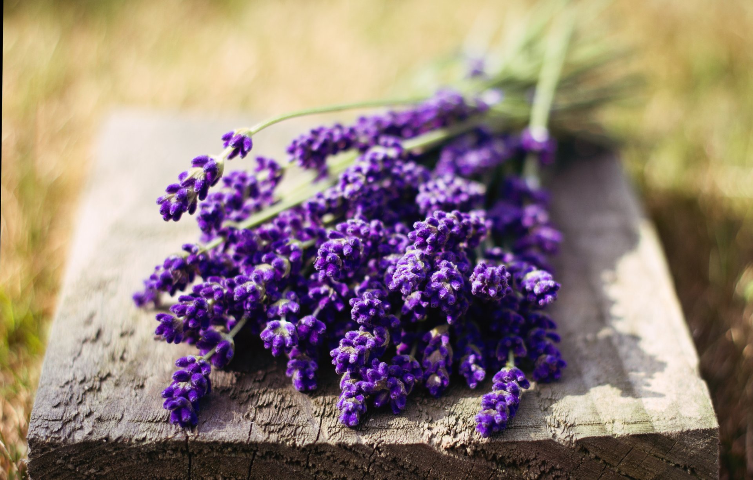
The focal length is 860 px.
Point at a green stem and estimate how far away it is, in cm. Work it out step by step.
Location: (337, 169)
Edges: (204, 246), (482, 117)
Size in pixels = √((482 − 204)² + (246 − 117)²) = 306 px
Actual size ≈ 13.5 cm
Depth = focal length × actual size ÷ size in pixels = 860 × 13.5 ÷ 306 = 37.9 cm
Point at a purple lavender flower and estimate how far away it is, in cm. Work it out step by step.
Location: (240, 195)
Edges: (199, 226), (281, 167)
Size in pixels = √((281 − 199)² + (226 − 167)²) = 101 px
Actual size ≈ 4.2 cm
Depth = focal length × actual size ÷ size in pixels = 860 × 4.2 ÷ 101 = 35.8 cm
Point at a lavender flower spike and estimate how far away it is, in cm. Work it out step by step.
Location: (501, 401)
Edges: (482, 435), (519, 369)
Size in pixels = √((519 − 482)² + (435 − 369)²) = 76 px
Actual size ≈ 2.8 cm
Depth = focal length × actual size ÷ size in pixels = 860 × 2.8 ÷ 76 = 31.7 cm
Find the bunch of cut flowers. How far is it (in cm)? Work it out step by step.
Location: (389, 239)
Edges: (163, 393), (612, 92)
Size in pixels = √((612 − 163)² + (393 − 92)²) = 541 px
Actual size ≈ 21.5 cm
Depth = focal length × actual size ÷ size in pixels = 860 × 21.5 ÷ 541 = 34.2 cm
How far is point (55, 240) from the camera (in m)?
0.48
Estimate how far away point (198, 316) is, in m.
0.32
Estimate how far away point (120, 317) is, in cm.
36.8
